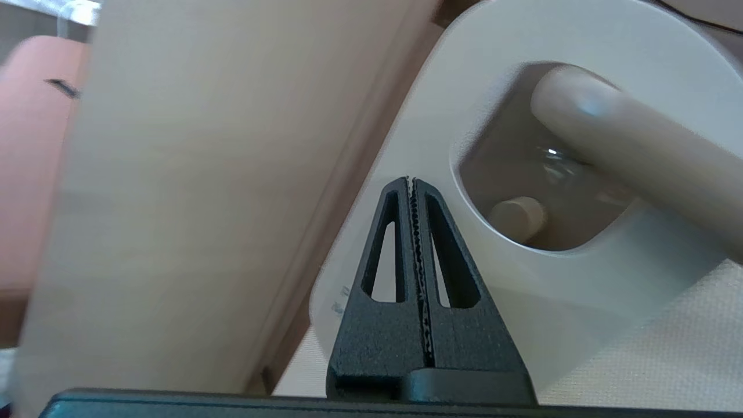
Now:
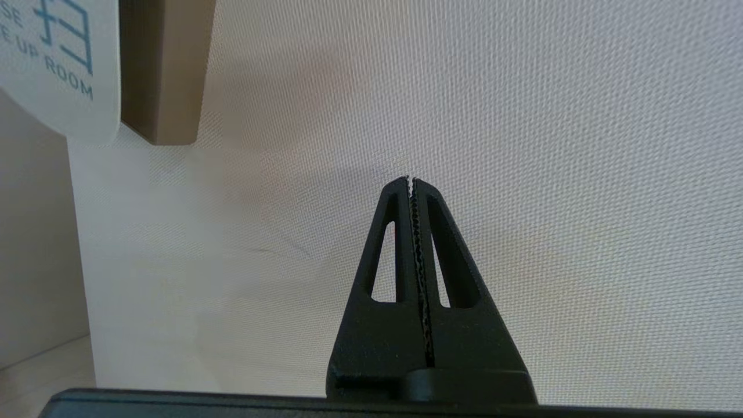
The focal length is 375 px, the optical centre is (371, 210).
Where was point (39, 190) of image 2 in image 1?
[228, 278]
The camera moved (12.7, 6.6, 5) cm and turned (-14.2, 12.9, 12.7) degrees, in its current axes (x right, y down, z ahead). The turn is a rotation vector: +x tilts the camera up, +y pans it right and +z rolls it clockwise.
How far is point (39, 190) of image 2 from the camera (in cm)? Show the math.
Match in image 1: (228, 278)
Lens distortion: small
Corrected for the turn = (228, 278) rotated by (14.2, -12.9, -12.7) degrees = (137, 229)
Parallax in x = 137 - 39 = 98 px
Pixels from centre = 137 - 371 = -234 px
Depth = (focal length · move right - pixels from centre · move ahead) / parallax = (375 · 12.7 - (-234) · 5) / 98 = (4762.5 - (-1170)) / 98 = 5932.5 / 98 = 60.5 cm
